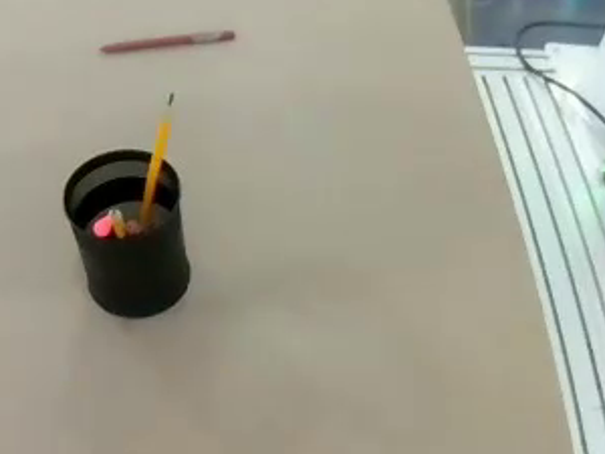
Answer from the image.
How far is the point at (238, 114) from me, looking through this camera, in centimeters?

about 68.9 centimeters

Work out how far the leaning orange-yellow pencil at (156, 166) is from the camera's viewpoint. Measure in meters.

about 0.498 meters

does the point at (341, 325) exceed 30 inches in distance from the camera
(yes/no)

no

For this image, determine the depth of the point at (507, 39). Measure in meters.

about 2.341 meters

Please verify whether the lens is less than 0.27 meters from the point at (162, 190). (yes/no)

no

